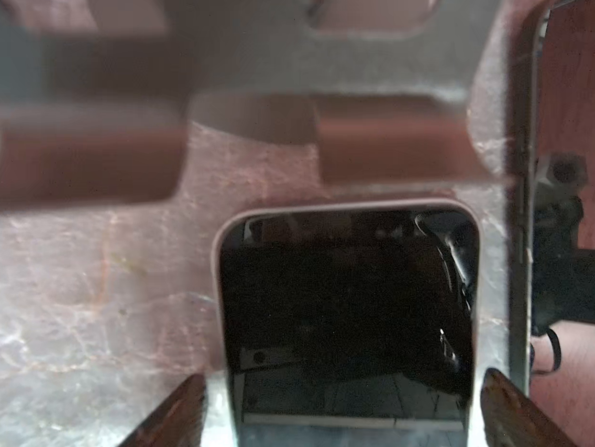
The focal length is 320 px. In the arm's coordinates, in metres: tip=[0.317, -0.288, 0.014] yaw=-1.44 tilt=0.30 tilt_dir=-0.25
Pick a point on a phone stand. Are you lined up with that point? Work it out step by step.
Phone stand: pixel (236, 68)
Where the gripper would land: (339, 382)
Gap right in the picture ≈ -0.025 m
Gap up in the picture ≈ 0.083 m
Picture right, in the arm's axes = (cos(yaw), sin(yaw)) = (cos(-1.44), sin(-1.44)) = (0.130, -0.991)
Picture up, in the arm's axes = (-sin(yaw), cos(yaw)) = (0.991, 0.130)
Move = gap right × picture right + gap up × picture up = -0.025 × (0.130, -0.991) + 0.083 × (0.991, 0.130) = (0.079, 0.036) m
New position = tip + move = (0.317, -0.288) + (0.079, 0.036) = (0.396, -0.252) m
Length of the move = √(0.079² + 0.036²) = 0.087 m
Lined up (within 0.02 m)? 0.087 ≥ 0.02, so no
